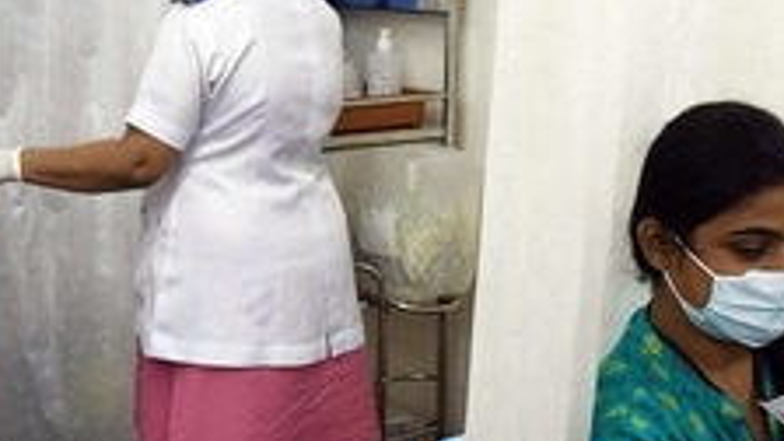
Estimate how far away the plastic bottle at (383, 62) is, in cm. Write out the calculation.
Edges: (382, 26), (384, 97)
Real size ≈ 16.5 cm
Apparent size = sqrt((384 - 382)^2 + (97 - 26)^2) = 71 px
Focal length ≈ 1400 px
Depth = focal length * real size / apparent size = 1400 * 16.5 / 71 = 325.4 cm
